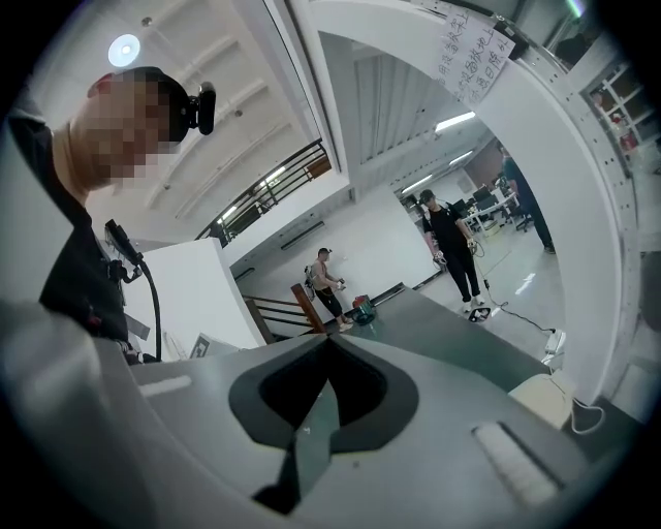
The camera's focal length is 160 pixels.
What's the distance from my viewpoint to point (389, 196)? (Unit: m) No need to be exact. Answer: 3.84 m
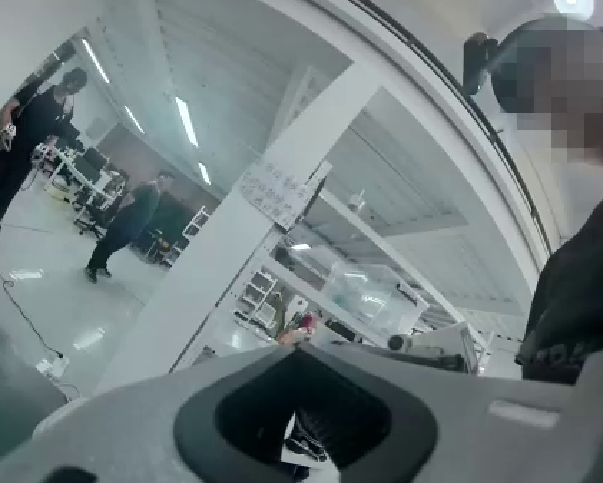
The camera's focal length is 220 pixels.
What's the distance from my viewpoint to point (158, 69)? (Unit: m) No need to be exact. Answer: 2.22 m
